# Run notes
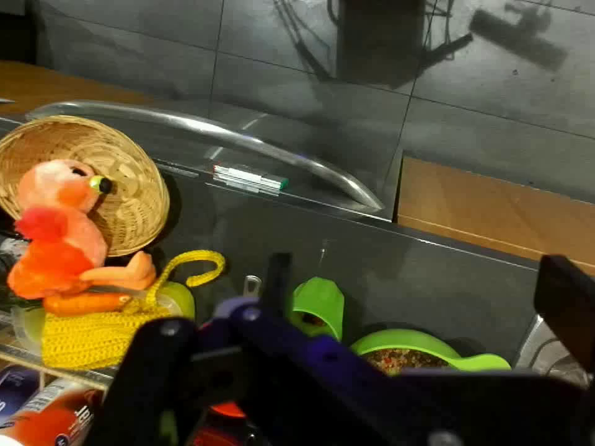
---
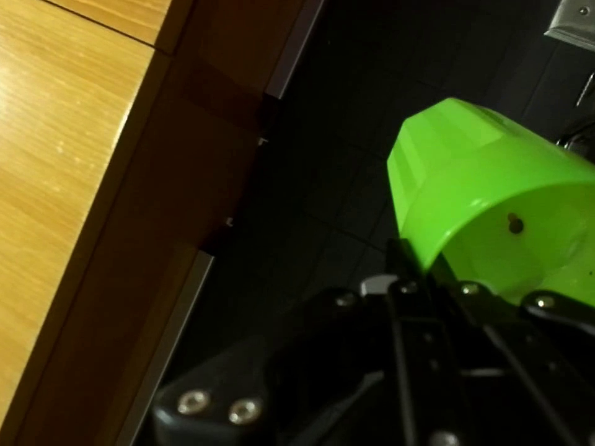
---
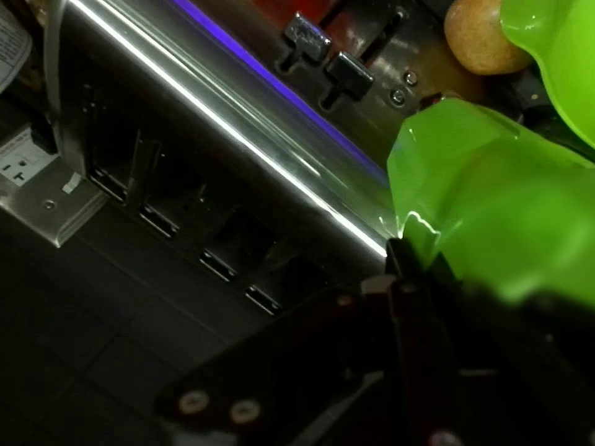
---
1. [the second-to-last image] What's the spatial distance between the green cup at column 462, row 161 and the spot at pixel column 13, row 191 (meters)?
0.283 m
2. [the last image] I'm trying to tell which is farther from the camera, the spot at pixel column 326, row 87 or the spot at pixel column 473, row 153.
The spot at pixel column 326, row 87
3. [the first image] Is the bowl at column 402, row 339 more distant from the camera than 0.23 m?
Yes
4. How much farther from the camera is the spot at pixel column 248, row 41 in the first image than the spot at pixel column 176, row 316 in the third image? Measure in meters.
0.897 m
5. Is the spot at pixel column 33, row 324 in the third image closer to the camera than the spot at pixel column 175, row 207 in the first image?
Yes
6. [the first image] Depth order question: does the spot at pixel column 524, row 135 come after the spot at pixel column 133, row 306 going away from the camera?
Yes
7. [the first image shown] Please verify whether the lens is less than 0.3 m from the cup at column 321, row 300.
No
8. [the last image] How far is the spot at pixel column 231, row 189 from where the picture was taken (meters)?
0.308 m
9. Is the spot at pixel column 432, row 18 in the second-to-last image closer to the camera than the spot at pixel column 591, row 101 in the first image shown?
Yes
